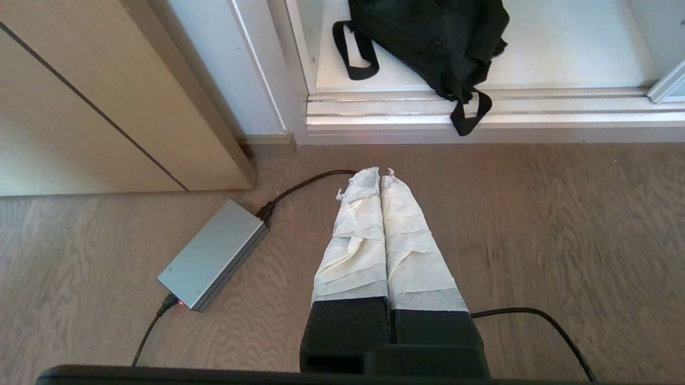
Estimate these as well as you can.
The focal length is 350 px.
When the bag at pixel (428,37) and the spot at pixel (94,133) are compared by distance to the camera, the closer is the spot at pixel (94,133).
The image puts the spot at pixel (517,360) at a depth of 63.8 centimetres.
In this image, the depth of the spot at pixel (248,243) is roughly 73.3 centimetres.
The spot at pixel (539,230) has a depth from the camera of 73.9 centimetres.
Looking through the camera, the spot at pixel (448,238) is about 74.7 centimetres away.
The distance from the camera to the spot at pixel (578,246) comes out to 71.7 centimetres.
